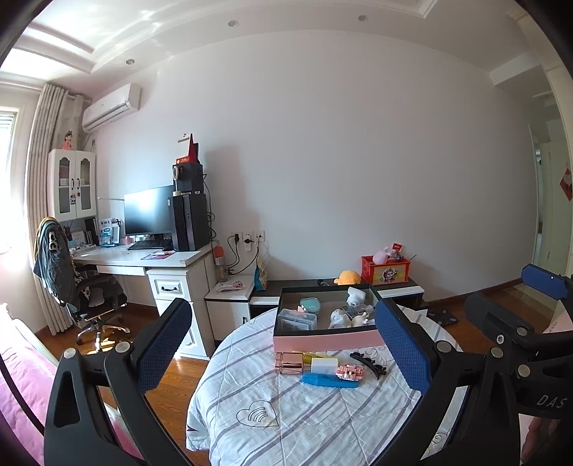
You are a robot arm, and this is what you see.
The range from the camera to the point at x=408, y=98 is 137.0 cm.
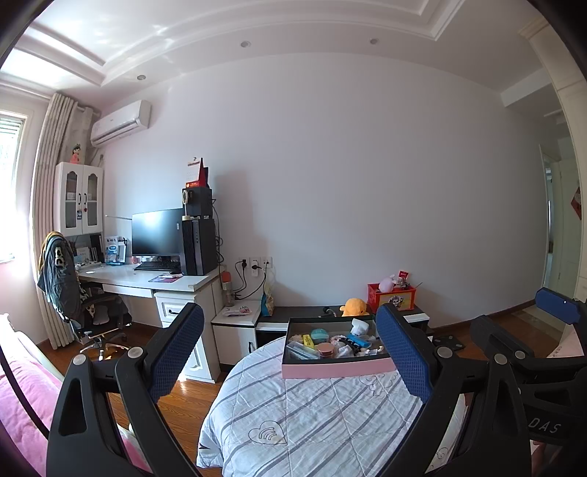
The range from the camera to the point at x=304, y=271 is 166.2 cm.
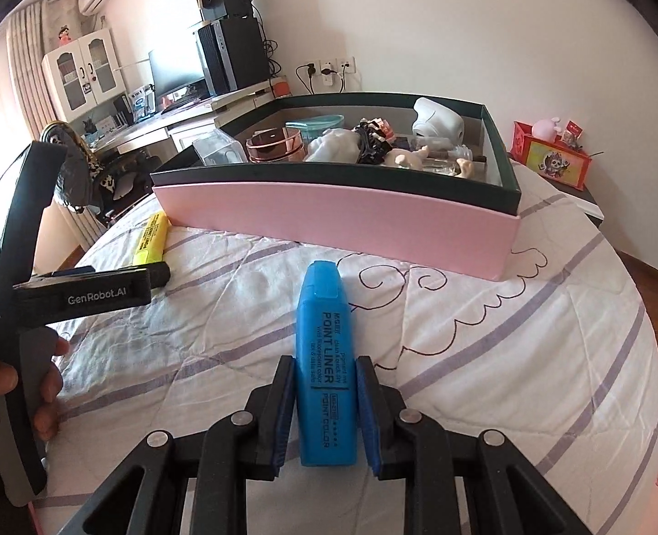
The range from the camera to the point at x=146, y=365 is 13.1 cm.
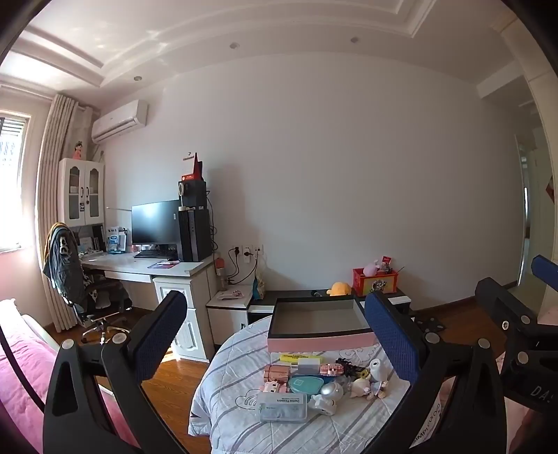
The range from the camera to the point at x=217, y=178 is 170.3 cm.
